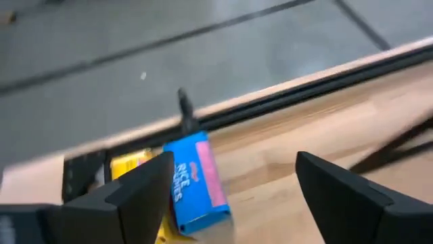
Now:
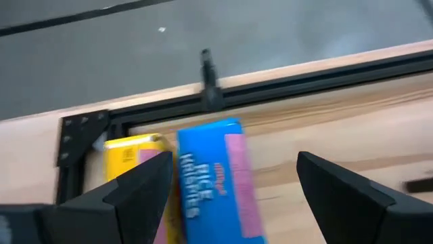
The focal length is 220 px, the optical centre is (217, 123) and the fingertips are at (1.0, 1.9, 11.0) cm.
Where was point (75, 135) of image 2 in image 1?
[77, 172]
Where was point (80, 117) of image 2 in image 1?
[81, 156]
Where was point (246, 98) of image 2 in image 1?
[218, 122]
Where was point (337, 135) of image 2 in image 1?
[294, 141]
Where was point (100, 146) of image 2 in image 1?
[99, 176]
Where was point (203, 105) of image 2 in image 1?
[184, 132]
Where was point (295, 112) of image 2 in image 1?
[258, 128]
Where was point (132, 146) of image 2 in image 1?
[132, 160]
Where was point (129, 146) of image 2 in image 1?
[130, 160]
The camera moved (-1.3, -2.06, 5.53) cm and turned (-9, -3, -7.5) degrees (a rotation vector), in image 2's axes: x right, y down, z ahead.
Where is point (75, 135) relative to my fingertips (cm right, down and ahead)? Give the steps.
In image 1: (77, 172)
Lens distortion: small
Corrected for the turn = (77, 172) rotated by (9, 3, 7.5) degrees = (92, 119)
Shift in x = 92 - 75 = 17 px
Pixels from centre = 92 - 217 = -125 px
Depth = (focal length * move right - pixels from centre * move ahead) / shift = (220 * (-1.3) - (-125) * 5.53) / 17 = (-286 - (-691.25)) / 17 = 405.25 / 17 = 23.8 cm
Right of the camera ~ -15.6 cm
Down from the camera ~ 1.3 cm
From the fingertips = (right, down, depth) - fingertips = (-15.6, 1.3, 23.8) - (1.0, 1.9, 11.0) = (-16.6, -0.6, 12.8) cm
Between the fingers? no
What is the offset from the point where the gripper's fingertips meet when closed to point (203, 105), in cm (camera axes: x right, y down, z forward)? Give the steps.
In image 1: (184, 132)
Lens distortion: small, but the parallax is too slight for a reliable depth
Estimated depth ~ 24.3 cm
Right of the camera = (x - centre x) * depth / focal length = (203 - 217) * 24.3 / 220 = -1.5 cm
Down from the camera = (y - centre y) * depth / focal length = (105 - 123) * 24.3 / 220 = -2.0 cm
From the fingertips = (right, down, depth) - fingertips = (-1.5, -2.0, 24.3) - (1.0, 1.9, 11.0) = (-2.5, -3.9, 13.3) cm
Between the fingers? no
